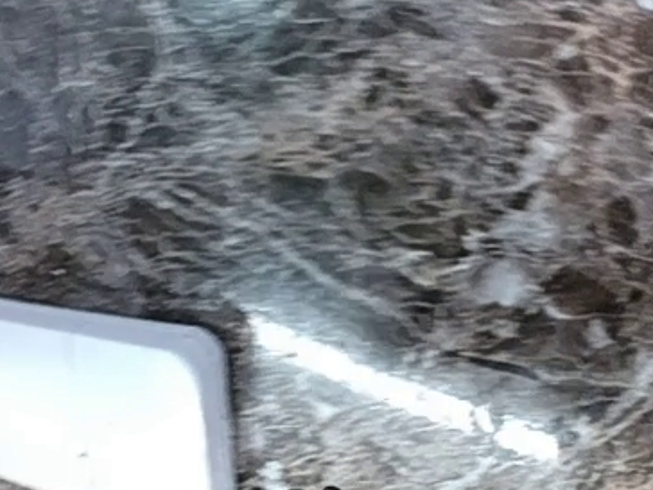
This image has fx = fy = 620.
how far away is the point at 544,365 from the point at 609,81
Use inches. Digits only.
2.4
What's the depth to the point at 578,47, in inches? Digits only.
4.4
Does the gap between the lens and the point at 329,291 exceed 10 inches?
No
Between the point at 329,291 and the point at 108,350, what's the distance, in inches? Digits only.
2.1
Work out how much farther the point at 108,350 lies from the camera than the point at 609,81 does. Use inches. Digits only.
1.0
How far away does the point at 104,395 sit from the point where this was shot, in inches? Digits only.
5.5
